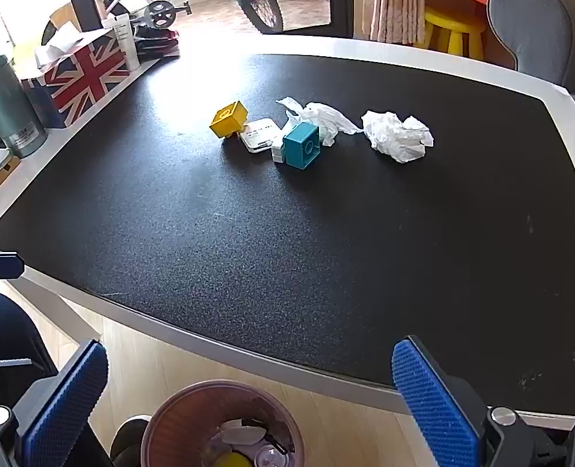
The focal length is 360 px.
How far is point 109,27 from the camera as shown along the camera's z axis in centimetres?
47.5

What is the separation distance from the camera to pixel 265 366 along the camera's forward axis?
223 millimetres

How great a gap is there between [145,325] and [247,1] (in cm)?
159.7

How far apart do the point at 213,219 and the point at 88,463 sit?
321 mm

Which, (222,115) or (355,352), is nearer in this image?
(355,352)

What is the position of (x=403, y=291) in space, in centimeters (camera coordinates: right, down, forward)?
(8.2, 4.0, 24.1)

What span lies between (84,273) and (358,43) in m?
0.533

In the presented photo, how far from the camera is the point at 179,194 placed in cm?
32.0

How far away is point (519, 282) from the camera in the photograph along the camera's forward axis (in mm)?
235

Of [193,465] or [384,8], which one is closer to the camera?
[193,465]

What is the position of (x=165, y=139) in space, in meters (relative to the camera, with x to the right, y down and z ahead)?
(-0.138, -0.109, 0.383)

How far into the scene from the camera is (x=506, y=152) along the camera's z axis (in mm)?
334

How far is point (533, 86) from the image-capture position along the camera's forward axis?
44.1 cm

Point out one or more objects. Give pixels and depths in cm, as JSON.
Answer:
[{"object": "translucent pink bin", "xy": [222, 456], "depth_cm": 52.3}, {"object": "Union Jack tissue box", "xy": [83, 74], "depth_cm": 43.8}, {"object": "black table", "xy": [363, 274], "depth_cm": 25.2}, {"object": "teal block", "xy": [302, 145], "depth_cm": 31.1}, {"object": "teal tumbler", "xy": [7, 106], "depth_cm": 35.3}, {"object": "yellow block", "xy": [227, 119], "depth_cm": 34.6}]

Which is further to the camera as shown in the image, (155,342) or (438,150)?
(155,342)

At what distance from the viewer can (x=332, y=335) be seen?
22.4 cm

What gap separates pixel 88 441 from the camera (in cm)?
31.7

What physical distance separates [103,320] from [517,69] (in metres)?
1.087
